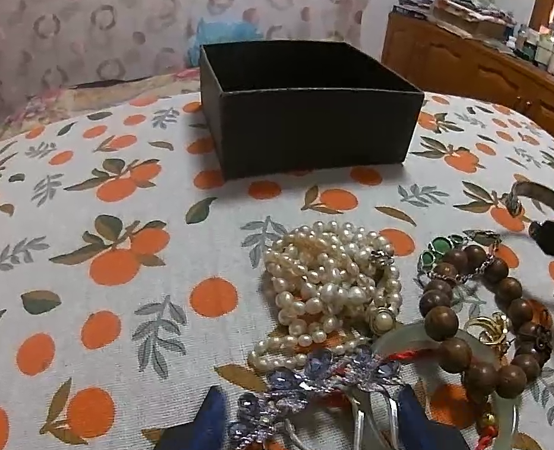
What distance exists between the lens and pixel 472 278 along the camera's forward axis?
0.171m

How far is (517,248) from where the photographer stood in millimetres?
193

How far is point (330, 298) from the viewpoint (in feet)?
0.444

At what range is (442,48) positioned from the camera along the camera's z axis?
1.619m

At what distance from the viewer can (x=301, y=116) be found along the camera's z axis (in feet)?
0.669

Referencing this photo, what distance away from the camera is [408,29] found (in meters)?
1.846

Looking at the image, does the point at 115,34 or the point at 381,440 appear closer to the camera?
the point at 381,440

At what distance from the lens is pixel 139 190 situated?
21.4 centimetres

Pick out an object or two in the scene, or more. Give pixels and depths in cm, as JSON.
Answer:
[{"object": "black box", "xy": [309, 116], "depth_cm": 20.5}, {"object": "comb", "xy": [312, 390], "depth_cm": 11.2}, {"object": "desk", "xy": [34, 326], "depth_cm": 14.0}]

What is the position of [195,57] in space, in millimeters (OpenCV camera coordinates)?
(-451, -928, 1817)

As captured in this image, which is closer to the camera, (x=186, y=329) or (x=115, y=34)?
(x=186, y=329)

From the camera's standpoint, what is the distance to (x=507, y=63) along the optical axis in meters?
1.242

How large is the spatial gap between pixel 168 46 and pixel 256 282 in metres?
2.041

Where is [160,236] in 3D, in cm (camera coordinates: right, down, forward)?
(-6.0, 0.4, 18.3)

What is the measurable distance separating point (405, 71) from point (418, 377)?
2.209 metres

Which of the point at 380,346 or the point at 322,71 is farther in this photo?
the point at 322,71

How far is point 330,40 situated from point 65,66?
1.488 m

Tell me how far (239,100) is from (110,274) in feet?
0.358
